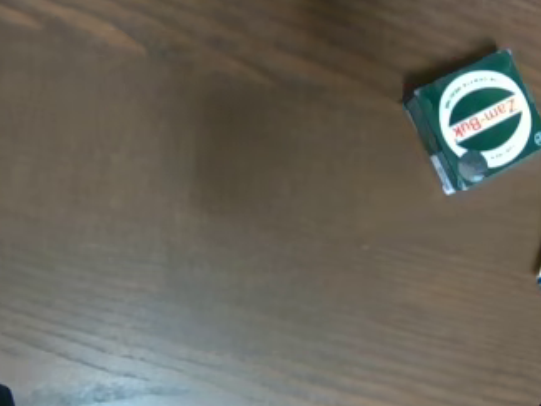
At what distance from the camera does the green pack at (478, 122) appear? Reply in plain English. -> The range from the camera to the green pack at (478, 122) is 30.4 cm.
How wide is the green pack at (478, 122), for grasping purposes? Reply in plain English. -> A grasp on the green pack at (478, 122) requires a jaw opening of about 6.5 cm.
